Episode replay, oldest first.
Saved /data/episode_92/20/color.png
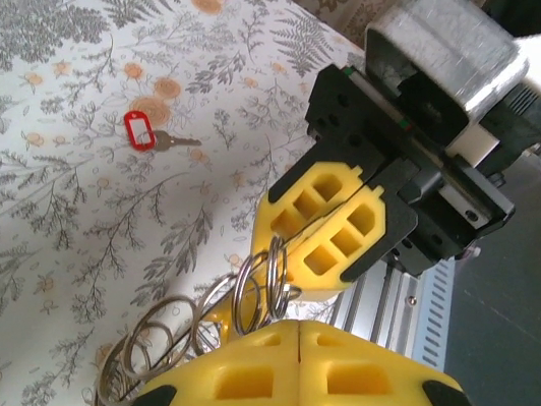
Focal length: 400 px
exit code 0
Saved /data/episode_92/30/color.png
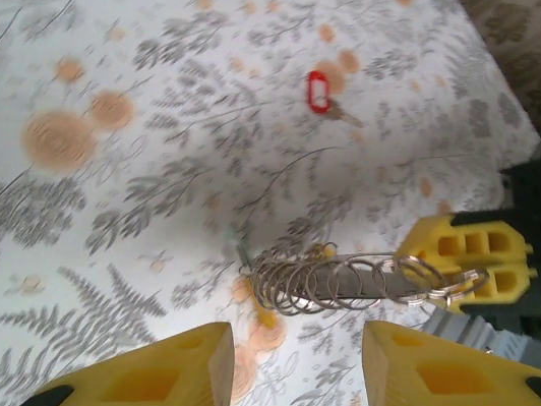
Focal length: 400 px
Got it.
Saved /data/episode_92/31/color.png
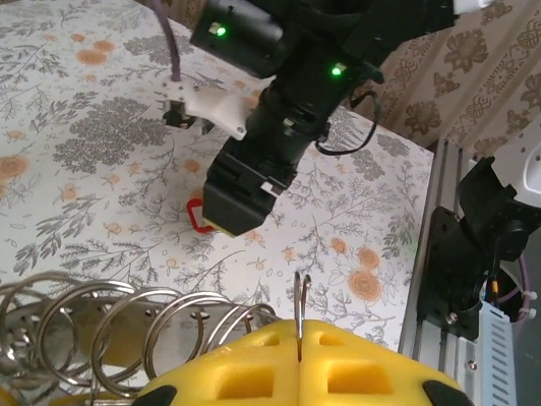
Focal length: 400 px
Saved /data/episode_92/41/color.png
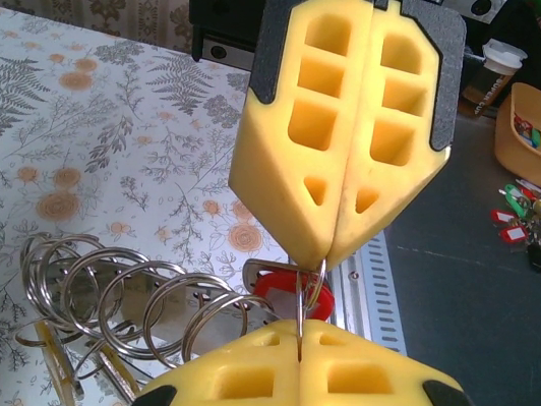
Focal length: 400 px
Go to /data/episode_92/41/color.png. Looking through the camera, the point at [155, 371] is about 35.3 centimeters away.
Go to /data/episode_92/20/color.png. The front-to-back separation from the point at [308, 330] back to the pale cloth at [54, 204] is 24.4 centimeters.
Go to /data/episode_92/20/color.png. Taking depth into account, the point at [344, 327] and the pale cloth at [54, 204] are 27.5 centimeters apart.
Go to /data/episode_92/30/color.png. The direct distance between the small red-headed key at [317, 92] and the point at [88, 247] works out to 25.0 centimeters.
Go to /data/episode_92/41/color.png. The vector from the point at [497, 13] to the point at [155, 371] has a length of 35.7 centimeters.
